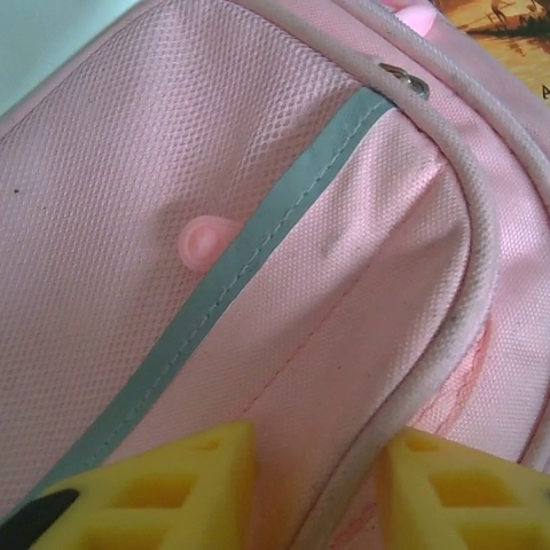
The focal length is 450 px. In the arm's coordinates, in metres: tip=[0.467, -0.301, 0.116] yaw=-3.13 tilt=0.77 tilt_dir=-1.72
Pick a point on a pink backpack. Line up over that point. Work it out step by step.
Pink backpack: pixel (438, 268)
Going straight down, the gripper lands at: (314, 442)
Error right in the image ~ 0.018 m
Error up in the image ~ 0.032 m
Image right, in the arm's axes = (cos(yaw), sin(yaw)) = (cos(-3.13), sin(-3.13)) = (-1.000, -0.012)
Image up, in the arm's axes = (-sin(yaw), cos(yaw)) = (0.012, -1.000)
Move = error right * image right + error up * image up = 0.018 * (-1.000, -0.012) + 0.032 * (0.012, -1.000) = (-0.018, -0.032) m
New position = tip + move = (0.467, -0.301) + (-0.018, -0.032) = (0.449, -0.333) m
Length of the move = sqrt((-0.018)**2 + (-0.032)**2) = 0.037 m
Already lined up (within 0.02 m)? 0.037 >= 0.02, so no
